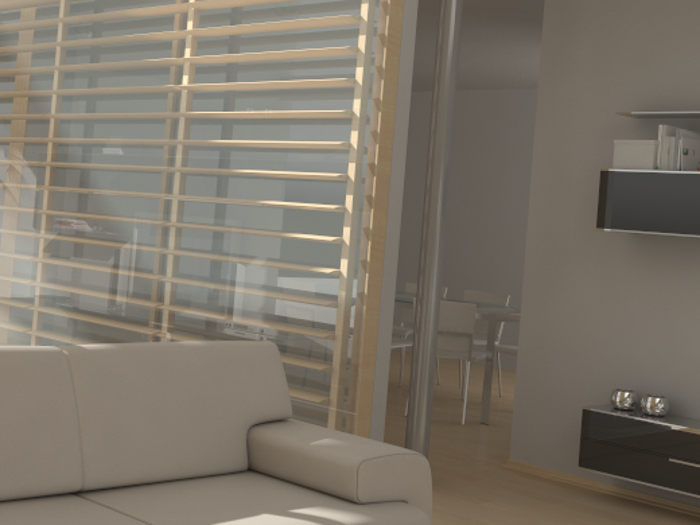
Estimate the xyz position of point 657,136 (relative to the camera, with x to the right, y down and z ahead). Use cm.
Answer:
(158, -65, 611)

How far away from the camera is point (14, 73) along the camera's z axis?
14.2 ft

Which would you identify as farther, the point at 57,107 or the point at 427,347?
the point at 427,347

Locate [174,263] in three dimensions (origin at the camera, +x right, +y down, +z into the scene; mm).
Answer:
(-722, 1, 4920)

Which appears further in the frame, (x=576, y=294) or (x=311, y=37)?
(x=576, y=294)

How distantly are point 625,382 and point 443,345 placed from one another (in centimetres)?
208

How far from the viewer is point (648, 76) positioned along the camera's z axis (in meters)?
6.16

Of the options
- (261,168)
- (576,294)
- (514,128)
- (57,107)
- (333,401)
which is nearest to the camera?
(57,107)

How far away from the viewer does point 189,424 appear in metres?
3.89

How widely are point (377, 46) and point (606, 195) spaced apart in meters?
1.38

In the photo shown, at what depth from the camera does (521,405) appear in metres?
6.67

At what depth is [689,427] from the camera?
18.5 ft

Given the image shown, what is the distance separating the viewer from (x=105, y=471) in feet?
11.9

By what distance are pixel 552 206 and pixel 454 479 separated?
1.57 metres

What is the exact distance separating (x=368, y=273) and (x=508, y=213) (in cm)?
599

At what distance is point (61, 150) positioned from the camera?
177 inches

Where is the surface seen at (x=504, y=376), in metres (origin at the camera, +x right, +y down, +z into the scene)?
(1.40, 1.03, 10.93)

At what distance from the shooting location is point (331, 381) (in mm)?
5620

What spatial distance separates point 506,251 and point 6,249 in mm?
7658

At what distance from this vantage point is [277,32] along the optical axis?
5209 millimetres

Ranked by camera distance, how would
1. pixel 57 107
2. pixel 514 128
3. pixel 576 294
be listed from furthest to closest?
pixel 514 128
pixel 576 294
pixel 57 107

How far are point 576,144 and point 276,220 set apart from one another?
1996 millimetres
